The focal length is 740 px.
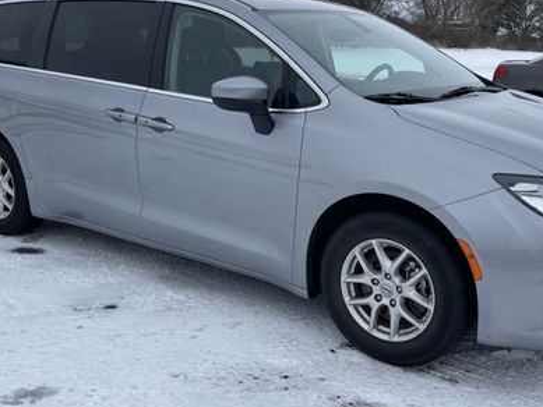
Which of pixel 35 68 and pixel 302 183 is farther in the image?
pixel 35 68

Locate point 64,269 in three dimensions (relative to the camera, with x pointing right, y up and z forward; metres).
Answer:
(-1.27, -0.41, 4.59)

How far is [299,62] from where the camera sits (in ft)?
11.8

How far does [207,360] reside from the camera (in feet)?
11.2

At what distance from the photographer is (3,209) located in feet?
17.0

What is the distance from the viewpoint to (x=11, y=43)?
5.04 metres

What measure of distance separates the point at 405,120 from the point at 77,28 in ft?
7.81

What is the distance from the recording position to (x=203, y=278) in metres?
4.49

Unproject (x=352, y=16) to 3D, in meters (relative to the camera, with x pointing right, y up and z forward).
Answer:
(0.50, 1.15, 4.53)

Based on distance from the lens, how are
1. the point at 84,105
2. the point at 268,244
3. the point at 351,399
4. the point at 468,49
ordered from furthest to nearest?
the point at 468,49 > the point at 84,105 > the point at 268,244 > the point at 351,399

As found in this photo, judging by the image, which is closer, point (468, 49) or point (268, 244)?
point (268, 244)

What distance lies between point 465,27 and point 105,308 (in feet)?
196

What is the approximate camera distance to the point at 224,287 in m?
4.34

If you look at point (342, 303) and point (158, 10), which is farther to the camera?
point (158, 10)

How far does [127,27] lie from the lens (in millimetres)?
4371

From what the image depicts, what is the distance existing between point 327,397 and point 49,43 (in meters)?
2.99

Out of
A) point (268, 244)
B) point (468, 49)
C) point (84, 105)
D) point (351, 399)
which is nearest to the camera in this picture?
point (351, 399)

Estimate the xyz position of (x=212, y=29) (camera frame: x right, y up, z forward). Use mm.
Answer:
(-316, 937, 4000)

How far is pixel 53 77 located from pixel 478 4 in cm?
6329

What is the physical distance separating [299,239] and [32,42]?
98.0 inches

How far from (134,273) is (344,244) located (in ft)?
5.42

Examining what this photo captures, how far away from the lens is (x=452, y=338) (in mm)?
3162

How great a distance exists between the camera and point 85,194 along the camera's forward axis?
452 cm
